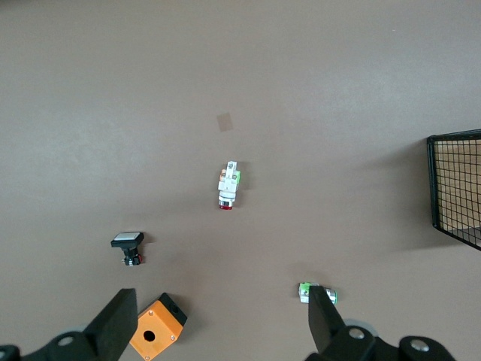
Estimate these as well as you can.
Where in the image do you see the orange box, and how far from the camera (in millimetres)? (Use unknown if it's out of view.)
(158, 327), 509 mm
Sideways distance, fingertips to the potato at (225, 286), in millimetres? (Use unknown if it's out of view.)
unknown
